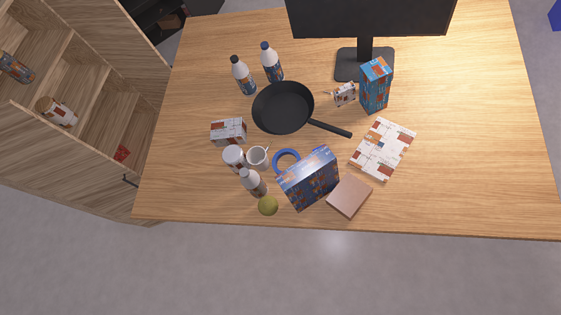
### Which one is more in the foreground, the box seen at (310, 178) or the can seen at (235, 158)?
The box

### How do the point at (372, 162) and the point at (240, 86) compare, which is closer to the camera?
The point at (372, 162)

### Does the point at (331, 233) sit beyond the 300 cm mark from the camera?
Nope

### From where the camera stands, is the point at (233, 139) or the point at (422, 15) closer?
The point at (422, 15)

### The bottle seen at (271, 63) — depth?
116.1 cm

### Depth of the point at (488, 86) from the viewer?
108.7 cm

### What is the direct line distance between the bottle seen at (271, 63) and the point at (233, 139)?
30.9 cm

